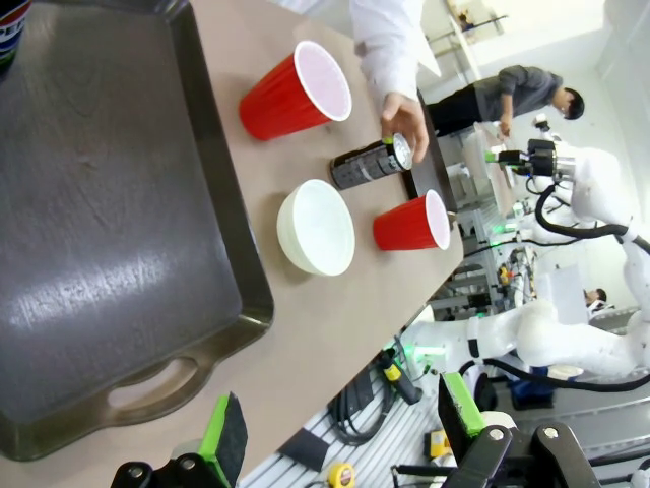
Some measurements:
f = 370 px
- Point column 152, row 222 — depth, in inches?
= 12.1
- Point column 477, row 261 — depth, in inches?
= 89.2
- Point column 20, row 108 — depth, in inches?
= 8.3
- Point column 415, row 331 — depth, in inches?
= 38.7
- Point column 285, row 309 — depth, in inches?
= 16.6
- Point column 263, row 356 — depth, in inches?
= 15.1
